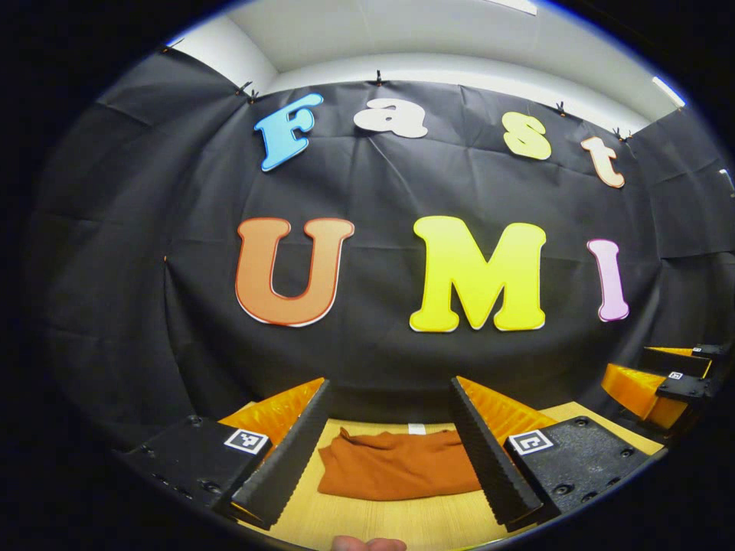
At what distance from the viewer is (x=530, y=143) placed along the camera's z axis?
0.549m

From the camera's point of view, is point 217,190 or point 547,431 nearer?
point 547,431

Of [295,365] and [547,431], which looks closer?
[547,431]

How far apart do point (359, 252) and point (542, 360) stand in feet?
1.824

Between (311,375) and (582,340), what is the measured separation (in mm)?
734

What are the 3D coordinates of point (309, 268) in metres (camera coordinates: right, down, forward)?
(-0.136, -0.020, 0.564)

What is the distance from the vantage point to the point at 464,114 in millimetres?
576

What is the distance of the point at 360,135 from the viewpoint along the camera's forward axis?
592 mm

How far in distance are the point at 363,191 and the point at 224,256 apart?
1.363 feet

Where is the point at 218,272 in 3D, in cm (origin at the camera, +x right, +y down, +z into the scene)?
(-40.7, -1.1, 57.8)

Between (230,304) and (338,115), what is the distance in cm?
69.9

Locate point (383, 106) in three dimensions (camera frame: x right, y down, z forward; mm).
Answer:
(31, -607, 600)

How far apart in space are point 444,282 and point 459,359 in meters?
0.209

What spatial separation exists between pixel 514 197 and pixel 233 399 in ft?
3.532

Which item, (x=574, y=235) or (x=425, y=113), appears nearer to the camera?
(x=574, y=235)

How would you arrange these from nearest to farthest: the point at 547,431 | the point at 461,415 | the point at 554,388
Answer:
the point at 547,431 < the point at 461,415 < the point at 554,388

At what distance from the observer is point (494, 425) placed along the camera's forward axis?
0.254ft

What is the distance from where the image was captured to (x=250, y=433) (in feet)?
0.224

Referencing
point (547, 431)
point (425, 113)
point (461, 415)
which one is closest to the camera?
point (547, 431)

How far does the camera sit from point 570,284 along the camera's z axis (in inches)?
18.77

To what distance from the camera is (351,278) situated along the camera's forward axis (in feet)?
1.807

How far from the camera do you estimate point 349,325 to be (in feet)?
1.767

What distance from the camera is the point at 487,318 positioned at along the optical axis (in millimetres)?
506
